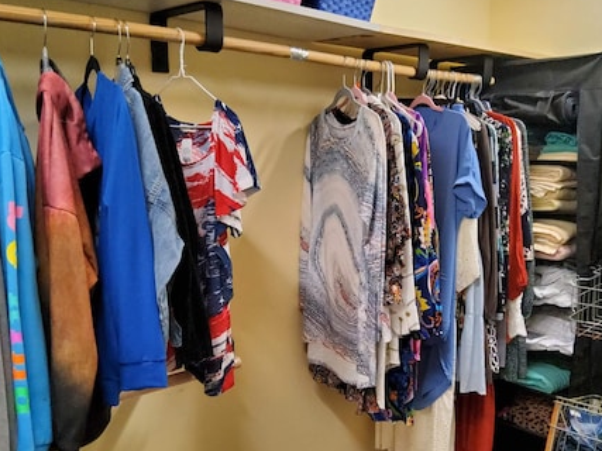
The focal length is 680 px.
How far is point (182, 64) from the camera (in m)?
1.734
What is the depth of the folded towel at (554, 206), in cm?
239.5
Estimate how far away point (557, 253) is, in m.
2.383
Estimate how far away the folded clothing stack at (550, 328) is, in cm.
244.7
